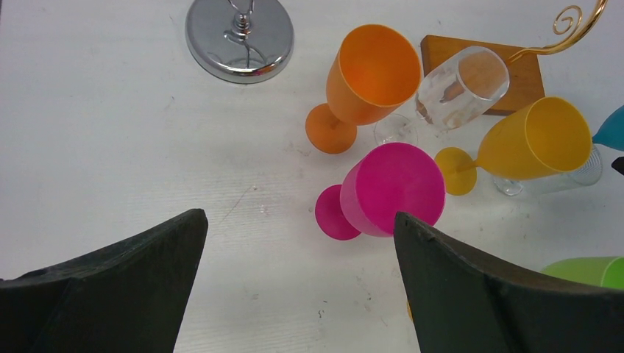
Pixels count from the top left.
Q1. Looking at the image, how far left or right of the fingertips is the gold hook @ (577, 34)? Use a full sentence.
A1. The side offset from the fingertips to the gold hook @ (577, 34) works out to 0.316 meters to the right.

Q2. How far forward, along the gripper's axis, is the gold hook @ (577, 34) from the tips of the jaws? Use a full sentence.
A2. The along-axis distance from the fingertips to the gold hook @ (577, 34) works out to 0.290 meters.

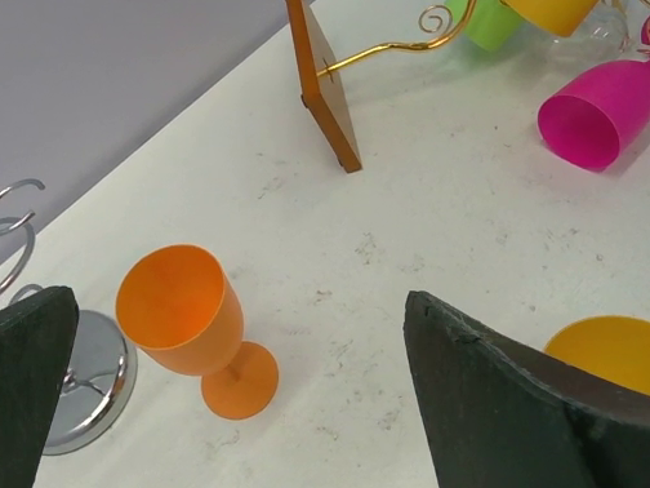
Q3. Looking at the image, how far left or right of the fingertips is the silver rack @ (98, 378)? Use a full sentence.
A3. The side offset from the fingertips to the silver rack @ (98, 378) works out to 0.151 meters to the left.

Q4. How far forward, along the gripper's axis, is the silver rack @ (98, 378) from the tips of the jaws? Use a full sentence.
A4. The along-axis distance from the fingertips to the silver rack @ (98, 378) works out to 0.153 meters.

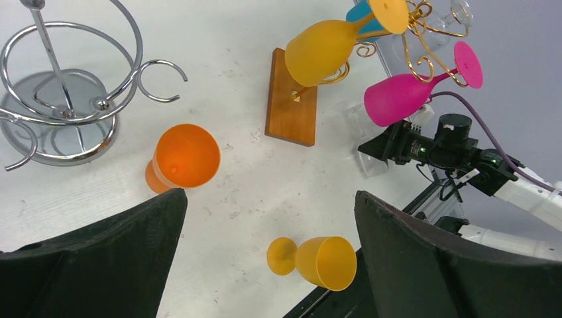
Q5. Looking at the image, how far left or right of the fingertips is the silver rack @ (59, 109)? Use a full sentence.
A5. The side offset from the fingertips to the silver rack @ (59, 109) works out to 0.320 meters to the left.

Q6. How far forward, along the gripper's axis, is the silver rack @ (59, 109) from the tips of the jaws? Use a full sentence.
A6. The along-axis distance from the fingertips to the silver rack @ (59, 109) works out to 0.237 meters.

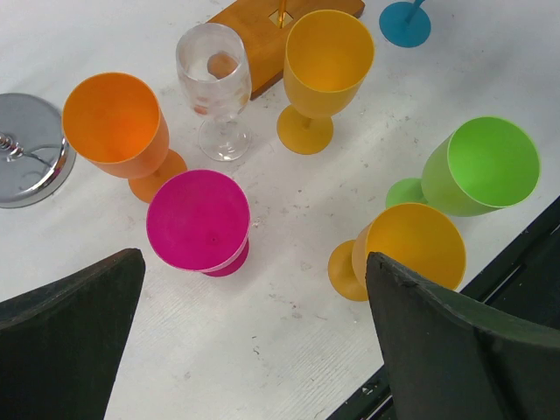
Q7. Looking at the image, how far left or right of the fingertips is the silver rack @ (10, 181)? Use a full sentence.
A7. The side offset from the fingertips to the silver rack @ (10, 181) works out to 0.306 meters to the left.

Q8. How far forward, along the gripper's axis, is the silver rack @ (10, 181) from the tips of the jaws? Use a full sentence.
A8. The along-axis distance from the fingertips to the silver rack @ (10, 181) works out to 0.231 meters.

